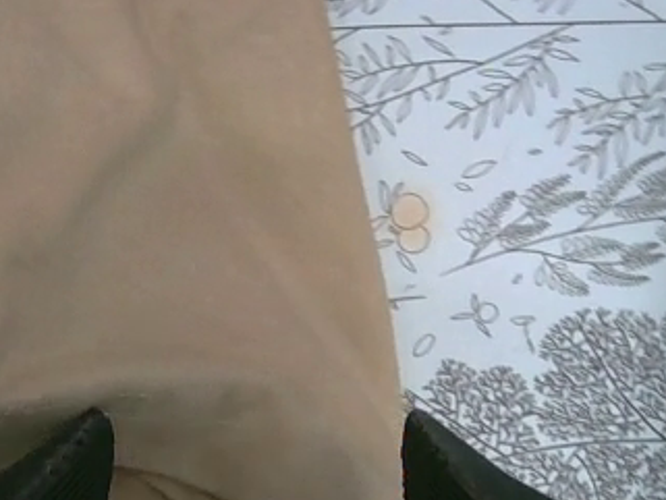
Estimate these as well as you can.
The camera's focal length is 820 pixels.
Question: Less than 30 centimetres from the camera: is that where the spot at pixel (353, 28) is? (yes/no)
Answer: yes

